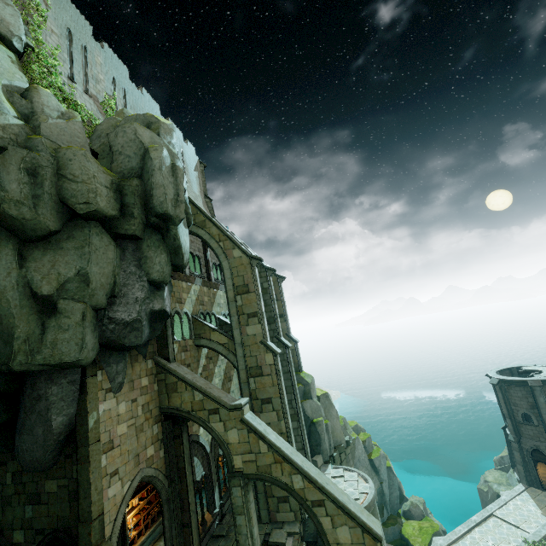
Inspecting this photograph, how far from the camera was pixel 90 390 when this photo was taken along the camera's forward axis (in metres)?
10.6

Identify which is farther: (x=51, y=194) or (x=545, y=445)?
(x=545, y=445)

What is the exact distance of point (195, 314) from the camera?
1970 centimetres

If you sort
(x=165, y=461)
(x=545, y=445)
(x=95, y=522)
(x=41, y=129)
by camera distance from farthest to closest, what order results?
1. (x=545, y=445)
2. (x=165, y=461)
3. (x=41, y=129)
4. (x=95, y=522)

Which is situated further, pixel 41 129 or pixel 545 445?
pixel 545 445

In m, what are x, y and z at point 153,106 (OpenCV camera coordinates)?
(-10.23, -14.34, 23.47)

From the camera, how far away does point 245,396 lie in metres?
17.2

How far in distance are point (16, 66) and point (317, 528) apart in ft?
77.2

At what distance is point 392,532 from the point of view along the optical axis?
78.3ft

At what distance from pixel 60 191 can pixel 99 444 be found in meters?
9.69

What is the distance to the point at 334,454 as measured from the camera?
883 inches

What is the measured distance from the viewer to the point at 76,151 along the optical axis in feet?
33.6

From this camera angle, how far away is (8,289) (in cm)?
905

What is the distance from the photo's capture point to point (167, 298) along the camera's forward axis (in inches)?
530

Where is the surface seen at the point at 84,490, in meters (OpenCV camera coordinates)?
(-6.78, 7.83, 9.84)

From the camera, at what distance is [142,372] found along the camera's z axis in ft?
44.1

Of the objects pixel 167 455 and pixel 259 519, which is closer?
pixel 167 455

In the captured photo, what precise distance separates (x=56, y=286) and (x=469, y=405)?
333 ft

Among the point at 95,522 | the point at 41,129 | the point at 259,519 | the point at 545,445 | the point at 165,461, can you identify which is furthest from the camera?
the point at 545,445

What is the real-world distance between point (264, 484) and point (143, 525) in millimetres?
7061

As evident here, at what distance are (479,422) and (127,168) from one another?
9464 centimetres

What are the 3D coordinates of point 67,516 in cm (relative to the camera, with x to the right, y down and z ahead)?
(-748, 888, 995)

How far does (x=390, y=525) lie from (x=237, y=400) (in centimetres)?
2270
